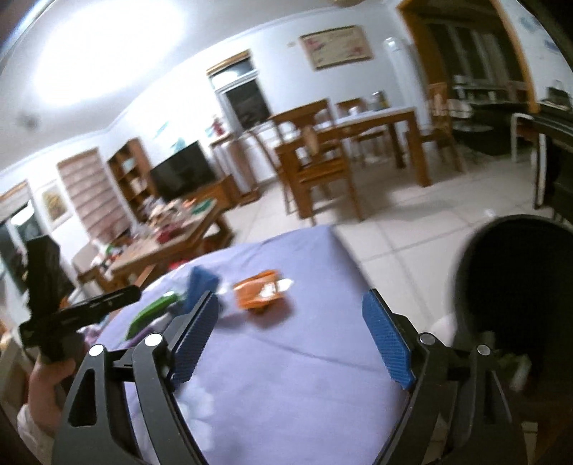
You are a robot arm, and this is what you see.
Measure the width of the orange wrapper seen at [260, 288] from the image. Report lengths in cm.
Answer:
Best guess: 7.7 centimeters.
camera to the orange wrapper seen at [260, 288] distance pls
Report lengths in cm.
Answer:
I'd estimate 28.3 centimeters.
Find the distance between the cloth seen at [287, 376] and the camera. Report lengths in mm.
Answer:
The cloth seen at [287, 376] sits about 175 millimeters away.
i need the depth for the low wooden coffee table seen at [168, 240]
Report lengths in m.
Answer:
1.748 meters, roughly.
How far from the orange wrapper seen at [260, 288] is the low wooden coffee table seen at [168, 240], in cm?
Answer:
Around 177.4 centimeters.
